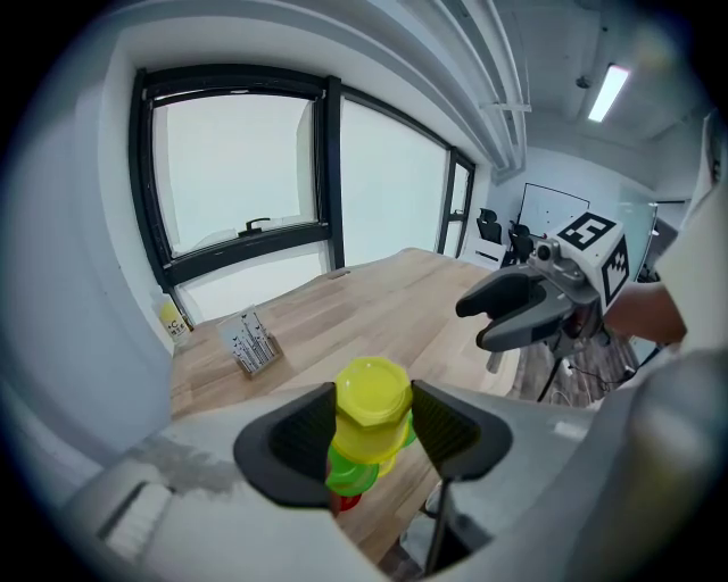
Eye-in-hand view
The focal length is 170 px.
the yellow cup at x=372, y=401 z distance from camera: 9 cm.
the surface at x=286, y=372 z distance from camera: 35 cm.
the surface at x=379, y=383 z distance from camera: 10 cm.
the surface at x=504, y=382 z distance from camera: 31 cm.
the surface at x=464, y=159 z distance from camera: 175 cm.
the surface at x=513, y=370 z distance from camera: 34 cm.
